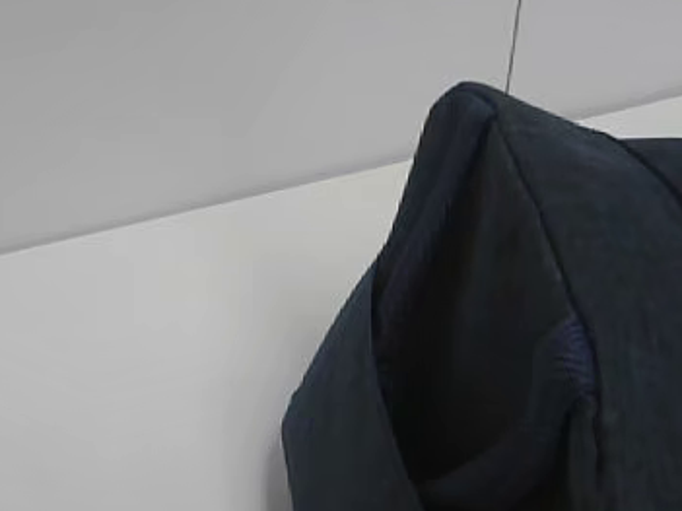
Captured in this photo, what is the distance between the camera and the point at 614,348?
9.87 inches

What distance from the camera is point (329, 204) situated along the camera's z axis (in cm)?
60.6

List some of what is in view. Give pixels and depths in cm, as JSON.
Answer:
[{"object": "bag", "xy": [638, 471], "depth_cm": 23.5}]

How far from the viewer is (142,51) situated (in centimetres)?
51.7

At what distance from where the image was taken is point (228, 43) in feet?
1.762

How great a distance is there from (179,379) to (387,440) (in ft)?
0.676

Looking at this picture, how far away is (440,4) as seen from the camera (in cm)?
58.8

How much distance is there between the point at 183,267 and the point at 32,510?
6.90 inches

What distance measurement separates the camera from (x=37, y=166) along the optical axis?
1.732ft

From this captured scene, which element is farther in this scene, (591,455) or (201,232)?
(201,232)

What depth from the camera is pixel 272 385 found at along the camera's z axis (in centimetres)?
48.0

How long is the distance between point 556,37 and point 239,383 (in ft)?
1.089

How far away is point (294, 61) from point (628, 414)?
0.371 meters

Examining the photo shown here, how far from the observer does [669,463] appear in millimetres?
238

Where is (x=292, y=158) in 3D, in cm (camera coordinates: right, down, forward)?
(-3.1, -6.1, 60.4)

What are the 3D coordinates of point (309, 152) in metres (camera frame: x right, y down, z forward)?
(-0.020, -0.066, 0.608)

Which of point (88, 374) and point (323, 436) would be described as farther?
point (88, 374)

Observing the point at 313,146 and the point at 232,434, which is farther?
the point at 313,146
